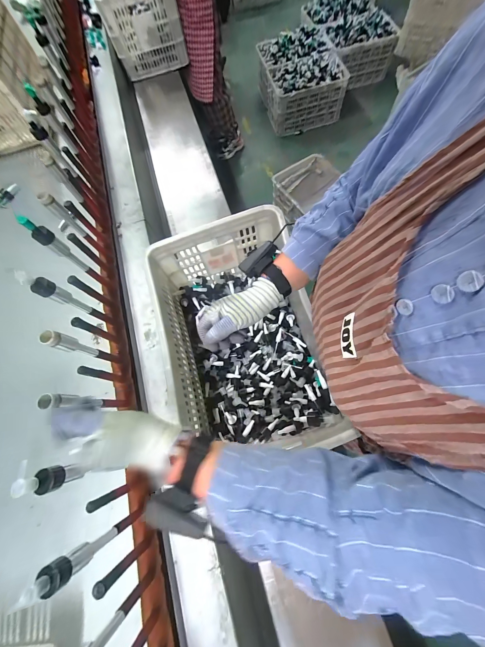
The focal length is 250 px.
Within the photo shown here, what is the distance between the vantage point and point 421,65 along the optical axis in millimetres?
1640

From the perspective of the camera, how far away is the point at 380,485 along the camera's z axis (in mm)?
237

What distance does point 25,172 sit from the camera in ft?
2.770

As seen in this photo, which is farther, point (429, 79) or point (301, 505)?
point (301, 505)

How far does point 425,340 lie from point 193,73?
1761mm

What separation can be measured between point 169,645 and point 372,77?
296.1cm

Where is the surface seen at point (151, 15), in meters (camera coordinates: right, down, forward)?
(-0.368, -1.252, 1.004)

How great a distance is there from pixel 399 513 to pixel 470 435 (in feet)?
0.303

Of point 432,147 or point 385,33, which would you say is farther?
point 385,33

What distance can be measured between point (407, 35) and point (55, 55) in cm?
196.3

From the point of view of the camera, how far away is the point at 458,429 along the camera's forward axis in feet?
0.567

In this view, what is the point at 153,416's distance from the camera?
31.1 cm

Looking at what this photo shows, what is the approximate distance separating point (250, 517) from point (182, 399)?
0.963 feet

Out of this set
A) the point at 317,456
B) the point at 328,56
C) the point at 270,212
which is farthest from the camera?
the point at 328,56

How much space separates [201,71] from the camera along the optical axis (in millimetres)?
1297

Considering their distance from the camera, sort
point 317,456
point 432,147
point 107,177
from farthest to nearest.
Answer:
point 107,177 > point 317,456 > point 432,147

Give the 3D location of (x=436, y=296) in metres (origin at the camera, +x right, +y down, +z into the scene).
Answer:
(0.147, -0.020, 0.186)

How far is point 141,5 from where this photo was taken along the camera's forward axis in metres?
0.981

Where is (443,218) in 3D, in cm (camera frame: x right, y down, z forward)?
(15.1, -7.9, 18.5)

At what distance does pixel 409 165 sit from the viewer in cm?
21.5

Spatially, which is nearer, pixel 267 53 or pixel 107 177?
pixel 107 177

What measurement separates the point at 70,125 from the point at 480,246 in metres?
1.000

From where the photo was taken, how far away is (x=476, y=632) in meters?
0.159
